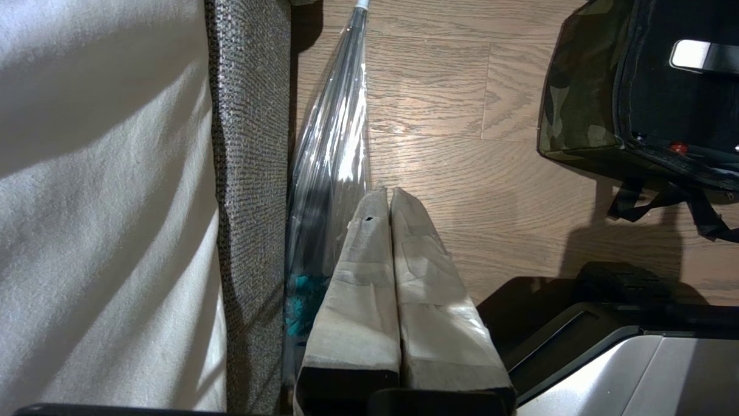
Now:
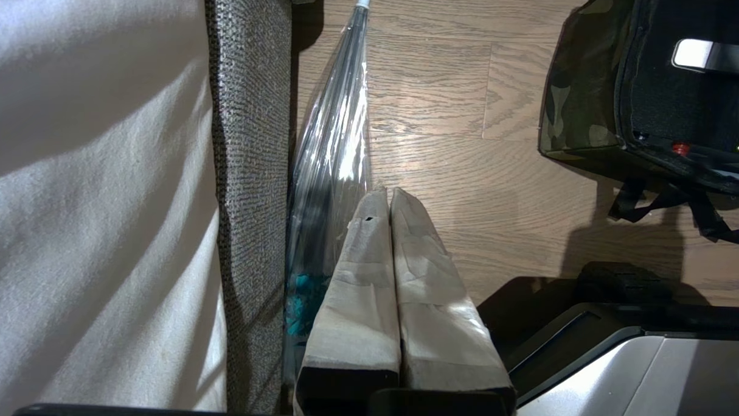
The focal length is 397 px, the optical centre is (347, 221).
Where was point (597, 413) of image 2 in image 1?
[596, 412]
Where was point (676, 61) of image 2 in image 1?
[674, 61]
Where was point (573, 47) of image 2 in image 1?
[572, 47]
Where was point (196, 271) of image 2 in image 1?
[195, 271]
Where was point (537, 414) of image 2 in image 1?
[537, 413]
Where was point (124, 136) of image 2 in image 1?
[125, 137]
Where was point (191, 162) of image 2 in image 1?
[191, 163]
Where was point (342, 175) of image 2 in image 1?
[341, 176]
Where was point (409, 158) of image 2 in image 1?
[408, 158]
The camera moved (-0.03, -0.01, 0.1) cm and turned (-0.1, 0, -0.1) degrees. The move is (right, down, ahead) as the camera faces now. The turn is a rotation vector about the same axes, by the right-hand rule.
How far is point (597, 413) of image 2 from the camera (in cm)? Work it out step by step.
Same point in image 1: (596, 412)
Lens distortion: small
Without the rotation = (596, 412) rotated by (0.1, 0, 0.1) degrees = (595, 412)
Disparity in x = 595 − 597 = -2 px, too small to triangulate
Depth ≈ 34.0 cm
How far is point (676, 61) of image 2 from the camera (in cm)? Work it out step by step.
Same point in image 1: (674, 61)
Lens distortion: too large to triangulate
Depth ≈ 39.2 cm
